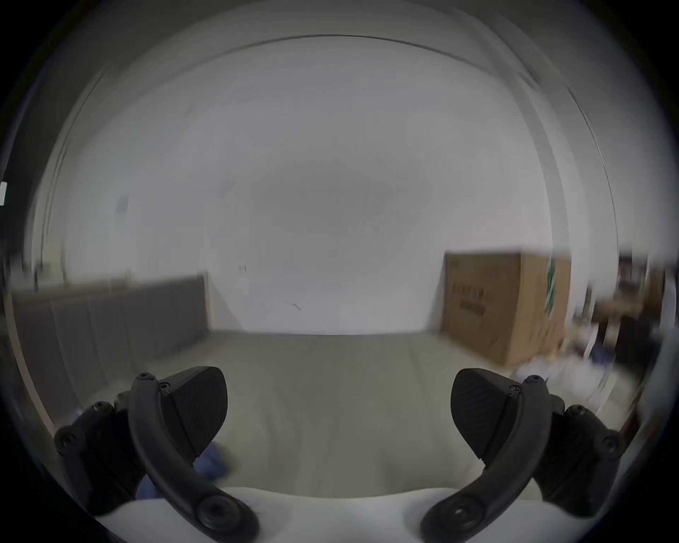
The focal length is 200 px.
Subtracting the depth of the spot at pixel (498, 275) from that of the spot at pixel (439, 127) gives 40.7cm.
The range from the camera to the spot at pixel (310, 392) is 55.5cm.
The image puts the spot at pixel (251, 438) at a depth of 32.5cm.
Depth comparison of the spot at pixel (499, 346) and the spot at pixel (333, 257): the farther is the spot at pixel (333, 257).
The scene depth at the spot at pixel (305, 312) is 114.8cm.
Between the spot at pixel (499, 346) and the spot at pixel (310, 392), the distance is 76.4cm.
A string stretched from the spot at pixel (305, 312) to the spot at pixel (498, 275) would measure 102.5cm.
